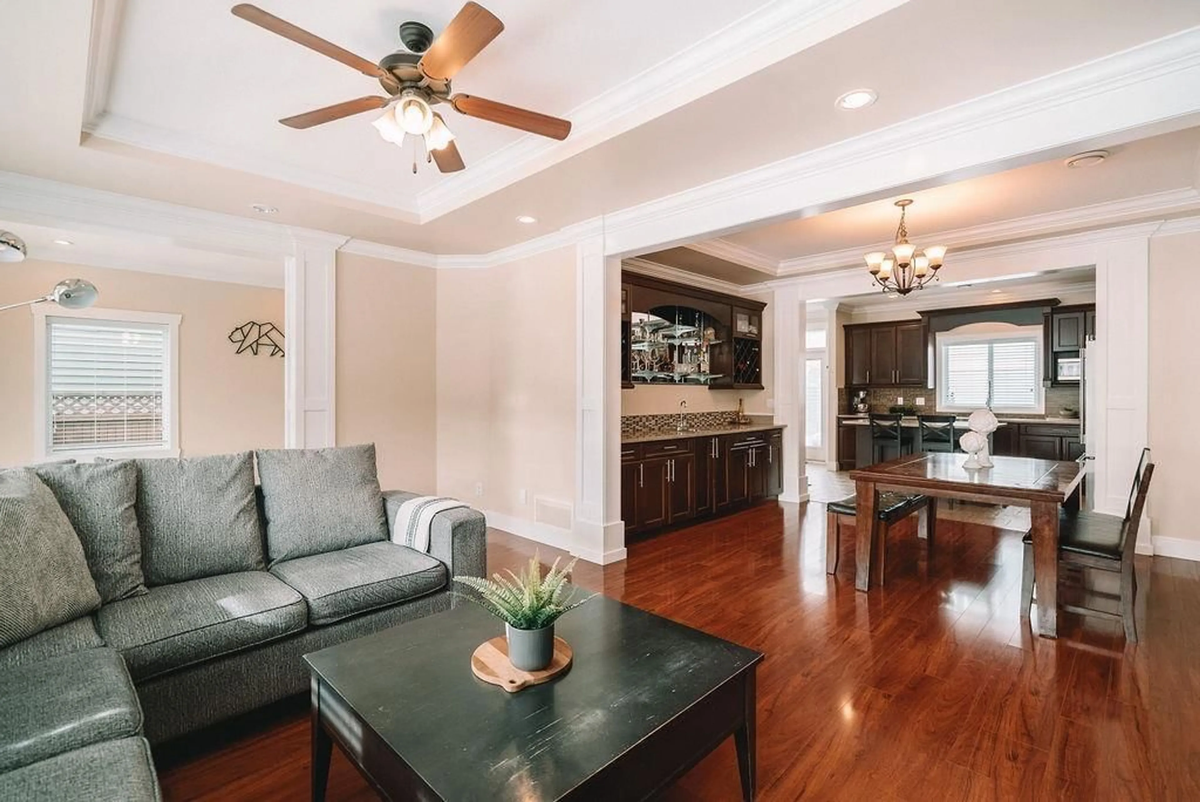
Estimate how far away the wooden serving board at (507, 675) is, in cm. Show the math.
Edge pixels: (470, 663), (571, 664)
Physical size ≈ 28.6 cm
Size in pixels = sqrt((571 - 470)^2 + (664 - 663)^2) = 101 px
Focal length ≈ 550 px
Depth = focal length * physical size / size in pixels = 550 * 28.6 / 101 = 155.7 cm
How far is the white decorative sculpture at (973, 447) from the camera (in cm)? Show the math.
Edge pixels: (972, 430), (977, 469)
Physical size ≈ 27.3 cm
Size in pixels = sqrt((977 - 972)^2 + (469 - 430)^2) = 39 px
Depth = focal length * physical size / size in pixels = 550 * 27.3 / 39 = 385.0 cm
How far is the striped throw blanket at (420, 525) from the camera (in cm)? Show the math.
Edge pixels: (391, 540), (467, 506)
Physical size ≈ 42.2 cm
Size in pixels = sqrt((467 - 391)^2 + (540 - 506)^2) = 83 px
Depth = focal length * physical size / size in pixels = 550 * 42.2 / 83 = 279.6 cm
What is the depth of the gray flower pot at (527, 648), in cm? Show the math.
Edge pixels: (506, 644), (554, 644)
Physical size ≈ 13.4 cm
Size in pixels = 554 - 506 = 48 px
Depth = focal length * physical size / size in pixels = 550 * 13.4 / 48 = 153.5 cm
